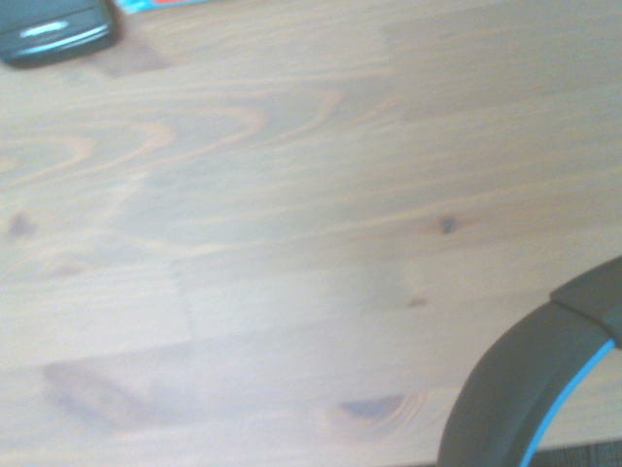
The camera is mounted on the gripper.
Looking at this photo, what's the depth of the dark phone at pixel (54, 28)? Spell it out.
Twenty-seven centimetres
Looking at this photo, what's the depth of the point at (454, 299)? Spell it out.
Thirty centimetres
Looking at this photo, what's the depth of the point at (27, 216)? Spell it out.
Thirty centimetres
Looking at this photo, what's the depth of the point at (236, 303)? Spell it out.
Thirty centimetres
